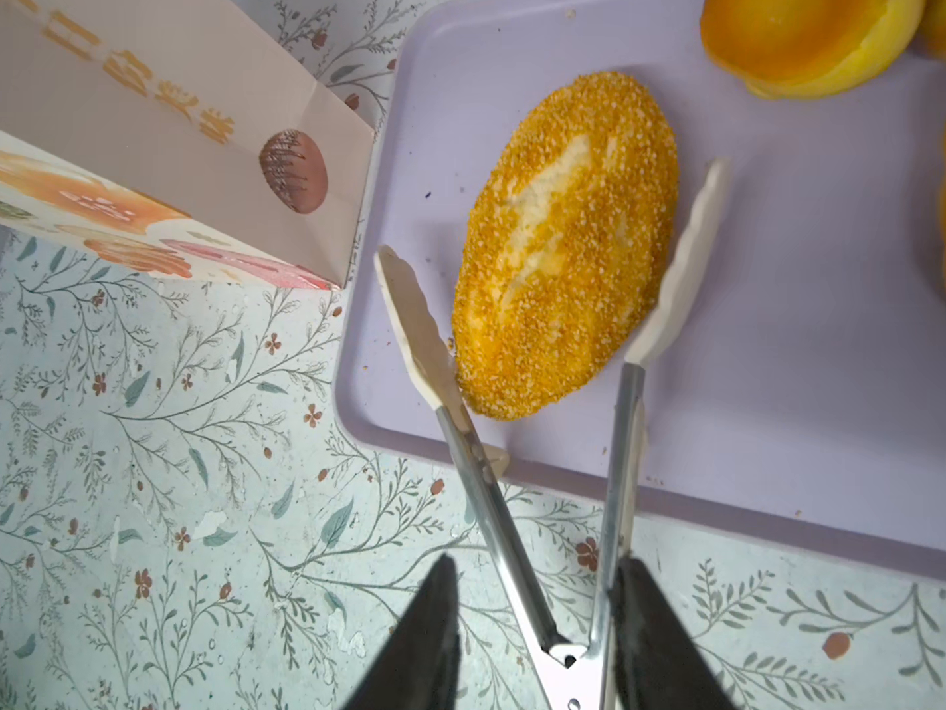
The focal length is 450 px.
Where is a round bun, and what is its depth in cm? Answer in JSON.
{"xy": [804, 10], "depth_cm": 17.0}
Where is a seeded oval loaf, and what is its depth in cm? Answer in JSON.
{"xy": [568, 246], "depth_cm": 18.2}
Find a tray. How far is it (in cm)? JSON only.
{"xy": [838, 289], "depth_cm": 19.5}
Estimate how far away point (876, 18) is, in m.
0.154
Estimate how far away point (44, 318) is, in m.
0.421
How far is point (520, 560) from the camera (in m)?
0.173
